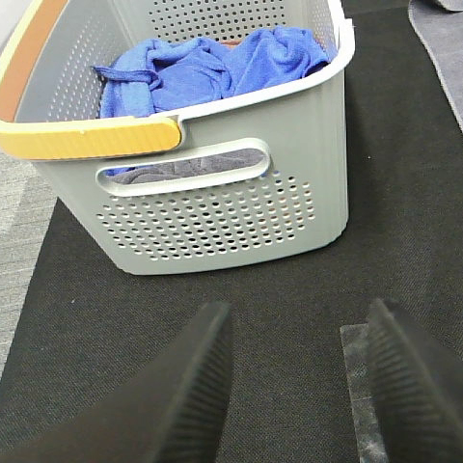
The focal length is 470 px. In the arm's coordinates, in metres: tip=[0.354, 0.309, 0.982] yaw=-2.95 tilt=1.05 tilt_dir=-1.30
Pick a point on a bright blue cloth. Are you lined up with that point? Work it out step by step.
Bright blue cloth: at (212, 68)
Spot straight below the gripper: below the picture
Error right in the picture ≈ -0.111 m
Error up in the picture ≈ 0.392 m
Picture right, in the arm's axes = (cos(yaw), sin(yaw)) = (cos(-2.95), sin(-2.95)) = (-0.982, -0.190)
Picture up, in the arm's axes = (-sin(yaw), cos(yaw)) = (0.190, -0.982)
Move = error right · picture right + error up · picture up = -0.111 · (-0.982, -0.190) + 0.392 · (0.190, -0.982) = (0.183, -0.364) m
Target = tip + move = (0.354, 0.309) + (0.183, -0.364) = (0.537, -0.055) m
Length of the move = √(0.183² + (-0.364)²) = 0.407 m
Lined up (within 0.02 m)? 0.407 ≥ 0.02, so no
